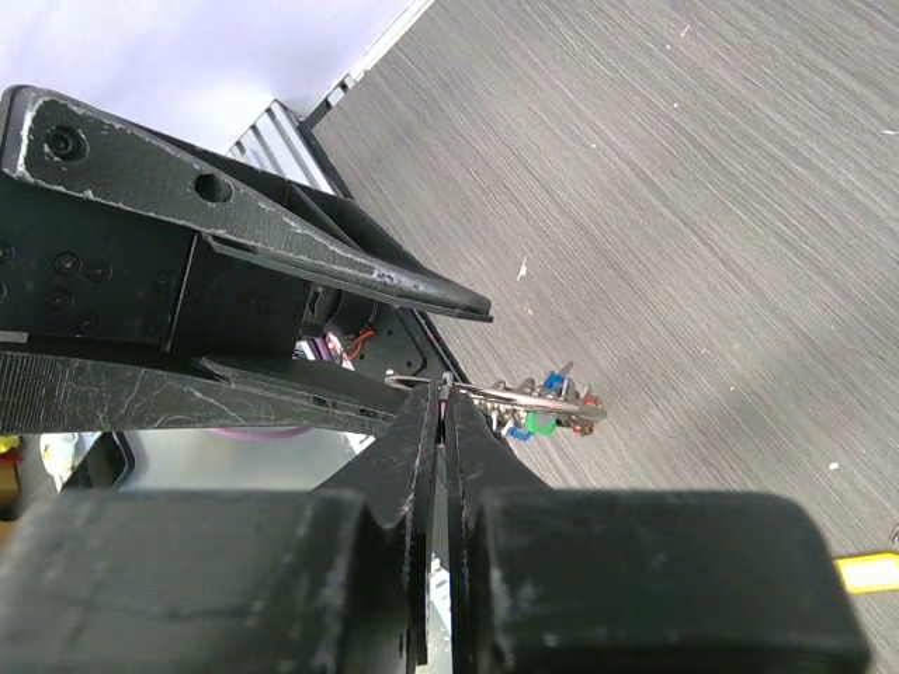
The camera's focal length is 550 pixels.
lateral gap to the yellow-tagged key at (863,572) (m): right 0.03
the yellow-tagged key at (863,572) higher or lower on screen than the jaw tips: lower
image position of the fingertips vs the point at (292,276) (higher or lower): lower
